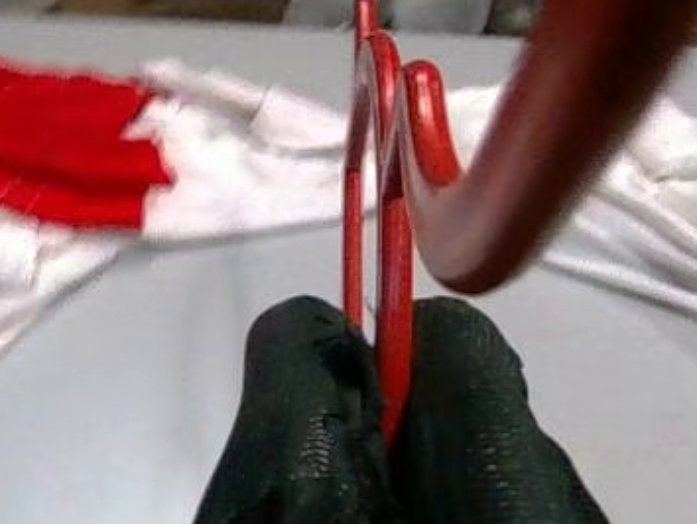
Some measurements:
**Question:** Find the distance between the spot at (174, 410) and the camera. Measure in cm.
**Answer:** Approximately 30.5 cm

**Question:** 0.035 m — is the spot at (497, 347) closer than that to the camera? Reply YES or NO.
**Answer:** NO

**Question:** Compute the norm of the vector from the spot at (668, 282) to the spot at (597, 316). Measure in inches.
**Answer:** Approximately 1.7 in

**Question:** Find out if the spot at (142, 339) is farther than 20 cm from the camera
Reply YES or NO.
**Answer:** YES

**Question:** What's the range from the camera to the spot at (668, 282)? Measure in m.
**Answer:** Approximately 0.382 m

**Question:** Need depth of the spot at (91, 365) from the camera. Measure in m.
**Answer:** Approximately 0.325 m

